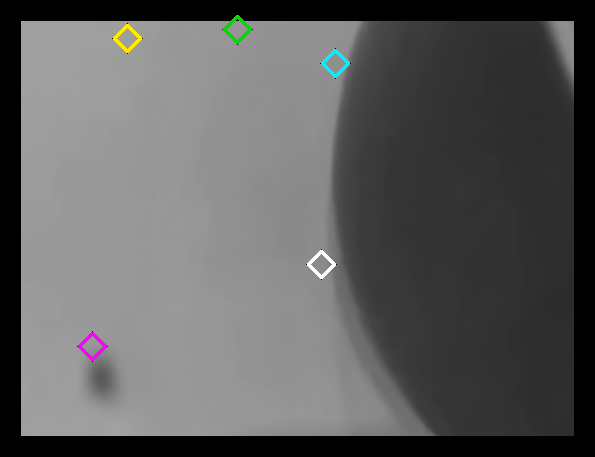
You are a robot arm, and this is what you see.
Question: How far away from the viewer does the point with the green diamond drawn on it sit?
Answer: About 18.7 centimetres.

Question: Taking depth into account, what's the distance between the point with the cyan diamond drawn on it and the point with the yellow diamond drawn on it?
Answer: About 3.4 centimetres.

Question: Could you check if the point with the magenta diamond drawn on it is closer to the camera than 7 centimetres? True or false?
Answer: False.

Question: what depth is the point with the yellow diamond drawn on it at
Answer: About 18.5 centimetres.

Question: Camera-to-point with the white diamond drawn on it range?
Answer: About 17.7 centimetres.

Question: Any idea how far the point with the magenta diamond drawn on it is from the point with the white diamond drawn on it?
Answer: About 3.8 centimetres.

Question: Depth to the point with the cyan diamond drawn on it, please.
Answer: About 18.7 centimetres.

